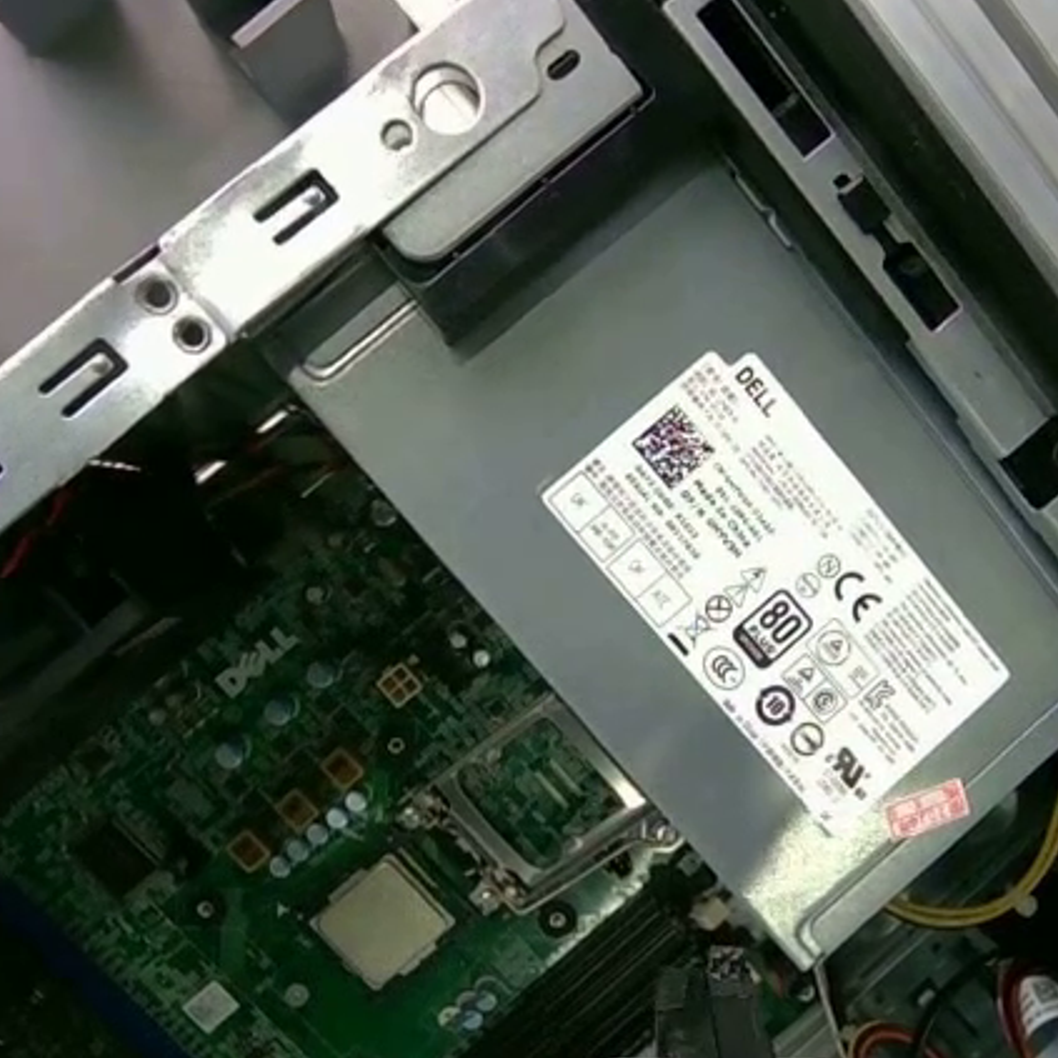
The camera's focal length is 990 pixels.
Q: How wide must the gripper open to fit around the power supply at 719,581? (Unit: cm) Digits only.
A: 8.0
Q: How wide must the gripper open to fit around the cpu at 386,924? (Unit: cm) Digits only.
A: 3.3
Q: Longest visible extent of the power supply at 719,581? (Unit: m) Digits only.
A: 0.117
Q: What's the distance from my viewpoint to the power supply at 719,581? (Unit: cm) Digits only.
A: 16.6
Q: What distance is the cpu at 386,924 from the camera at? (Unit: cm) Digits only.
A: 29.8
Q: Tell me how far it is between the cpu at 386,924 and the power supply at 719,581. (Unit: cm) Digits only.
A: 19.0
